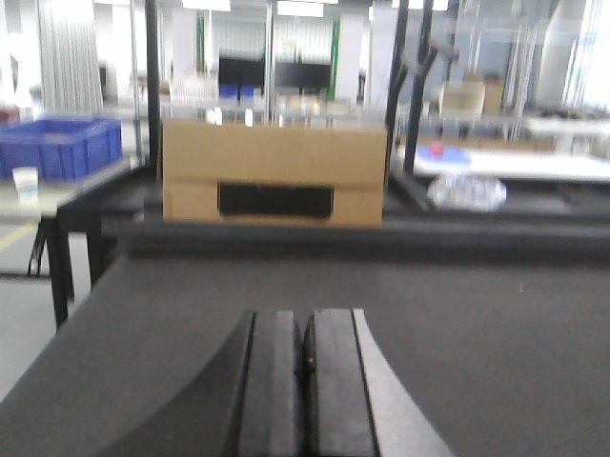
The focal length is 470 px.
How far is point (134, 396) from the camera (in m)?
0.578
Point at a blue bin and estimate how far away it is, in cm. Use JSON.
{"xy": [69, 149], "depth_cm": 142.4}
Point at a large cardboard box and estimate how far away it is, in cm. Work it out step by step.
Position in the image: (227, 173)
Endpoints: (164, 169), (383, 177)
Apparent span = √((383 − 164)² + (177 − 169)²) = 219 px
Actual span ≈ 44.0 cm
Distance = focal length × actual span ÷ apparent span = 470 × 44.0 ÷ 219 = 94.4 cm
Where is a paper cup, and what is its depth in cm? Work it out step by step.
Position in the image: (26, 175)
Endpoints: (25, 168), (25, 203)
Apparent span = 203 − 168 = 35 px
Actual span ≈ 10.3 cm
Distance = focal length × actual span ÷ apparent span = 470 × 10.3 ÷ 35 = 138.3 cm
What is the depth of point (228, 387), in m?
0.078
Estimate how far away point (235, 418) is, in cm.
7.0
